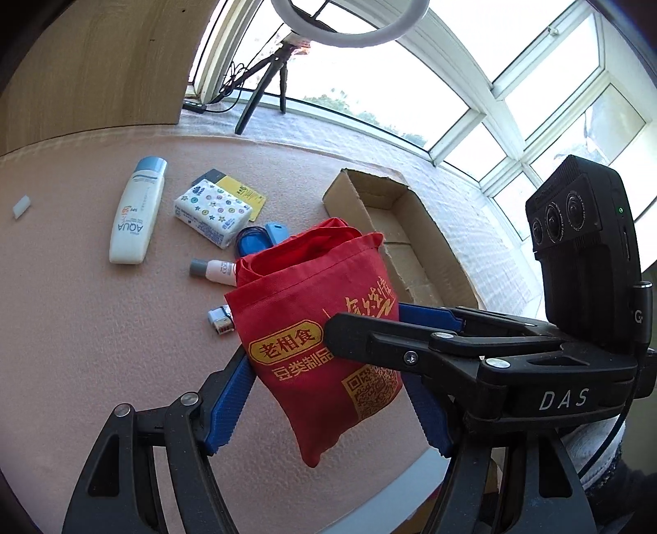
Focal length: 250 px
distance from point (257, 338) to point (311, 106), in m?
0.662

Estimate the camera's range to point (283, 114). [m]
0.493

Measured from the camera, is point (257, 338) farther than point (432, 482)? (Y/N)
N

Is point (348, 388) or point (311, 106) the nearer one?
point (348, 388)

